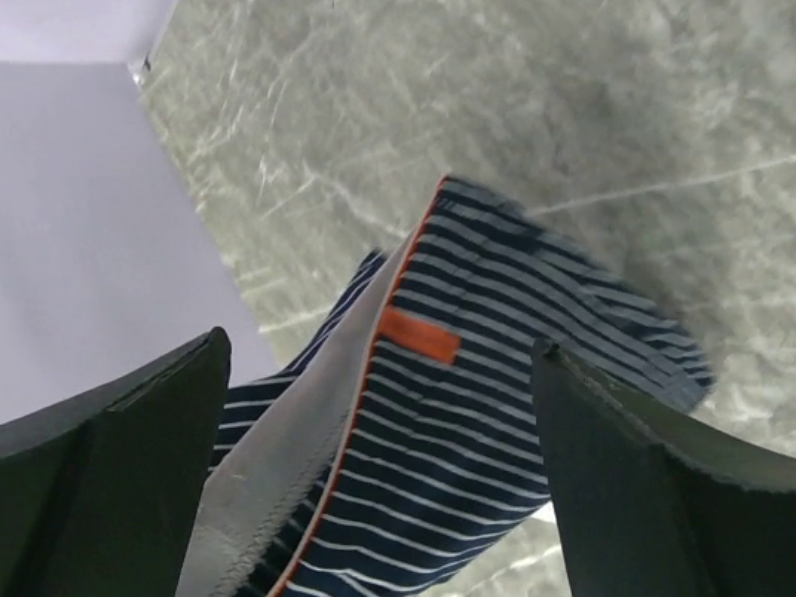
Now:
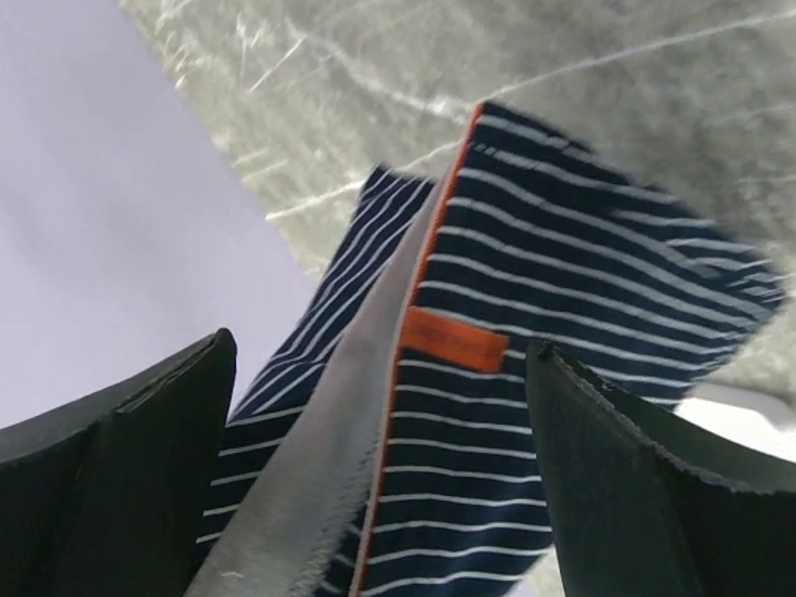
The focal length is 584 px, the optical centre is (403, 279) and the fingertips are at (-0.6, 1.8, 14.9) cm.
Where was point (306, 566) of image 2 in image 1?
[281, 501]
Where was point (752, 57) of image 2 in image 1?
[661, 212]
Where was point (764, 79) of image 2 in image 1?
[671, 229]
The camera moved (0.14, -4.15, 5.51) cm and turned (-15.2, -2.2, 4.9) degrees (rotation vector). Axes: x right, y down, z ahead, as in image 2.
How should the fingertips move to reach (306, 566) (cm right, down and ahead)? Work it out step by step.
Same point in image 1: (281, 501)
Lens distortion: small
Without the rotation = (281, 501) rotated by (15.2, 2.2, -4.9) degrees = (323, 344)
Disparity in y = 344 - 566 = -222 px
Pixels from centre = 344 - 279 = 65 px
Depth = (focal length * move down - pixels from centre * move ahead) / disparity = (584 * (-4.15) - 65 * 5.51) / (-222) = (-2423.6 - 358.15) / (-222) = -2781.75 / (-222) = 12.5 cm
Right of the camera = (x - centre x) * depth / focal length = (306 - 403) * 12.5 / 584 = -2.1 cm
Down from the camera = (y - centre y) * depth / focal length = (566 - 279) * 12.5 / 584 = 6.1 cm
Offset = (right, down, depth) - fingertips = (-2.1, 6.1, 12.5) - (-0.6, 1.8, 14.9) = (-1.5, 4.3, -2.4) cm
Would the fingertips close on that exact spot? maybe
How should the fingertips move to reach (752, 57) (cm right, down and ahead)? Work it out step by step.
Same point in image 1: (661, 212)
Lens distortion: small
Without the rotation = (661, 212) rotated by (15.2, 2.2, -4.9) degrees = (695, 17)
Disparity in x = 695 - 752 = -57 px
Pixels from centre = 695 - 403 = 292 px
Depth = (focal length * move right - pixels from centre * move ahead) / disparity = (584 * 0.14 - 292 * 5.51) / (-57) = (81.76 - 1608.92) / (-57) = -1527.16 / (-57) = 26.8 cm
Right of the camera ~ 16.3 cm
Down from the camera ~ -10.4 cm
Offset = (right, down, depth) - fingertips = (16.3, -10.4, 26.8) - (-0.6, 1.8, 14.9) = (16.9, -12.2, 11.9) cm
Would the fingertips close on that exact spot? no
